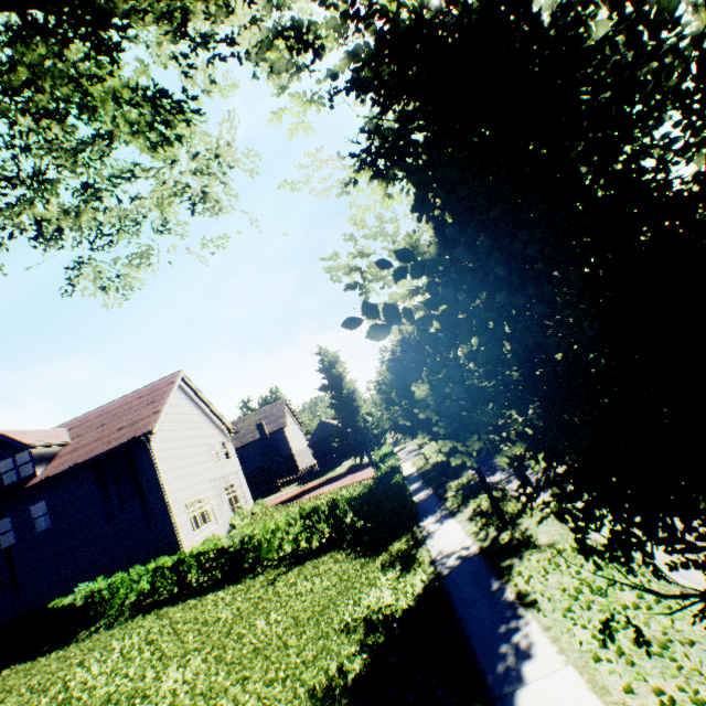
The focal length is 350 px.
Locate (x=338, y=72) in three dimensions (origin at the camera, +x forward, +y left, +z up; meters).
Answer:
(2.54, 0.11, 2.02)

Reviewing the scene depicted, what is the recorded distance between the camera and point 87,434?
2153cm

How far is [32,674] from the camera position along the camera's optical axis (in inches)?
434

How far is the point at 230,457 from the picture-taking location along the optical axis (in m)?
27.4

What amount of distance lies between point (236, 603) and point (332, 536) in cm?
418

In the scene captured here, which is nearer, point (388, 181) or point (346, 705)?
point (388, 181)

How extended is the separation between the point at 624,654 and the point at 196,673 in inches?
319

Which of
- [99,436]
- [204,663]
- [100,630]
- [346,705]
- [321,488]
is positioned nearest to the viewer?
[346,705]

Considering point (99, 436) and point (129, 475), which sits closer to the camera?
point (129, 475)

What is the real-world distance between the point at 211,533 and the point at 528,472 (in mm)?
17644

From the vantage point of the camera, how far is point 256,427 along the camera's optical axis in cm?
4831

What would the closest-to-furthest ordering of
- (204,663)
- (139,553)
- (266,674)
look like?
(266,674) < (204,663) < (139,553)

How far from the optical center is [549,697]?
425cm

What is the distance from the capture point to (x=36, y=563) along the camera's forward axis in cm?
1811

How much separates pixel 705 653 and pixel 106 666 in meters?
12.8

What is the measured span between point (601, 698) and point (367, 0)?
699cm

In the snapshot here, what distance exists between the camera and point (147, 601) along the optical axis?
45.2ft

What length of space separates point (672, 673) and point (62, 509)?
24289mm

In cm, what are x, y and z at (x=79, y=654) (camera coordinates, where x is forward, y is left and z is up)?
(1093, 845, -934)

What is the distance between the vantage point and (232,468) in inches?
1055

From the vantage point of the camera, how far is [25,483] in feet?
62.3

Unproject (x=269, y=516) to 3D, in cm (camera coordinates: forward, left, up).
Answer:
(2270, 536, -1054)

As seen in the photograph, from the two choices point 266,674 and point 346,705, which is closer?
point 346,705
